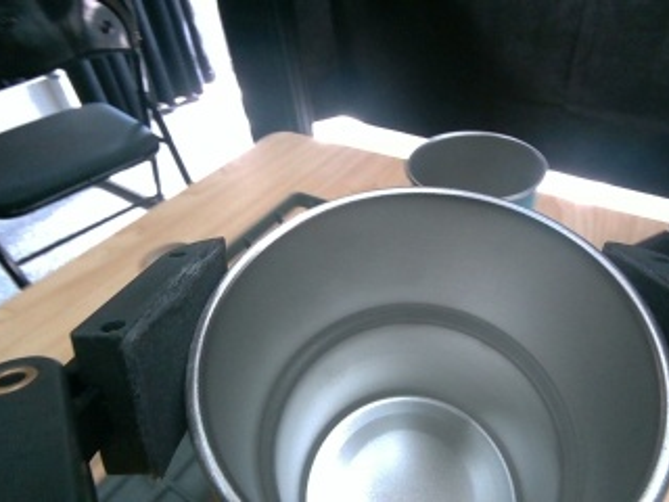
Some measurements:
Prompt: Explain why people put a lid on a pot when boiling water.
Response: A lid traps heat and steam, so the water boils faster.

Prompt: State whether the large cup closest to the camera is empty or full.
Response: It is empty.

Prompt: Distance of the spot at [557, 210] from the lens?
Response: 404 mm

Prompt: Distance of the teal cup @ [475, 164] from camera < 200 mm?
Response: no

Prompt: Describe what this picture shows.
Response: A gripper is around a large metal cup above a wooden table, with another cup behind it, a folding chair to the left and dark curtains in the background.

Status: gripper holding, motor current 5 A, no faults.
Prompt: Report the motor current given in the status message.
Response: 5 A

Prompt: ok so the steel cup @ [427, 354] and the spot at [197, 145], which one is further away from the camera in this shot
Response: the spot at [197, 145]

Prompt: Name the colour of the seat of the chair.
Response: The seat of the chair is black.

